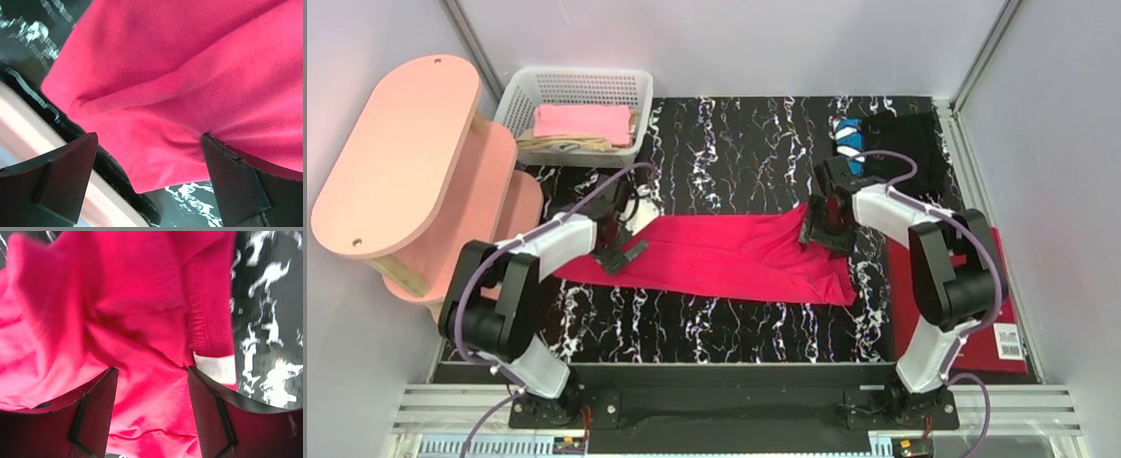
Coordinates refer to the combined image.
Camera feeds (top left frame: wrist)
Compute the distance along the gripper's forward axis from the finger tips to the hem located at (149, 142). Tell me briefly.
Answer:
0.7 cm.
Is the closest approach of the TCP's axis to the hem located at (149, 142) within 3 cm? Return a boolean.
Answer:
true
